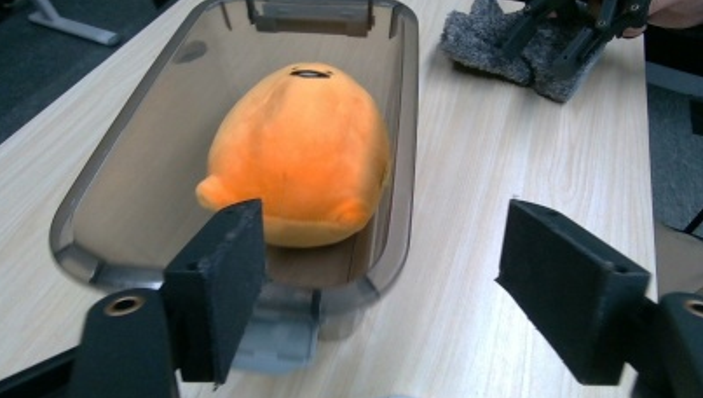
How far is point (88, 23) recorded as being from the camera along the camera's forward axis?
5.768ft

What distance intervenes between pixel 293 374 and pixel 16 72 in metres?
1.974

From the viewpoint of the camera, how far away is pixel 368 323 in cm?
27.1

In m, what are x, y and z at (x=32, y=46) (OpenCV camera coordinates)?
(-1.406, -0.673, 1.654)

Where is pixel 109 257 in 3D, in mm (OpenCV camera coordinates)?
(-105, 25, 163)

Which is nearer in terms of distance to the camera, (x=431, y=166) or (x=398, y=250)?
(x=398, y=250)

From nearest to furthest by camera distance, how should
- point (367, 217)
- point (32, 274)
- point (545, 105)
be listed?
point (367, 217) → point (32, 274) → point (545, 105)

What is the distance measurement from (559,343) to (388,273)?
0.263 feet

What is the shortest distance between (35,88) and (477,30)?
1783 mm

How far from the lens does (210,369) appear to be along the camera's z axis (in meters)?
0.071

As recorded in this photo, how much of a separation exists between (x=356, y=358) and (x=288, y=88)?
0.186 metres

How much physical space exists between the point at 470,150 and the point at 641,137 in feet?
0.555

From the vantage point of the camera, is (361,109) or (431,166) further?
(431,166)

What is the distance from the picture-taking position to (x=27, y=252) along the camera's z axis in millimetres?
309

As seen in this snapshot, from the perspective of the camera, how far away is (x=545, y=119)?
38.1 cm

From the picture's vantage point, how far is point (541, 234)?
0.278 ft

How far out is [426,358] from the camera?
25.7cm

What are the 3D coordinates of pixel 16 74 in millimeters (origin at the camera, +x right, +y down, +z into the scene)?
(-1373, -512, 1540)

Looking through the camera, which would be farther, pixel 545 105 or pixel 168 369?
pixel 545 105

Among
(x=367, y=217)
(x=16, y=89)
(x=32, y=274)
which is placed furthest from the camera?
(x=16, y=89)

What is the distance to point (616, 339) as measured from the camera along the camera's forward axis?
0.070m

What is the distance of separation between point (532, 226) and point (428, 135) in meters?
0.296

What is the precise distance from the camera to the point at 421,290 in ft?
0.932
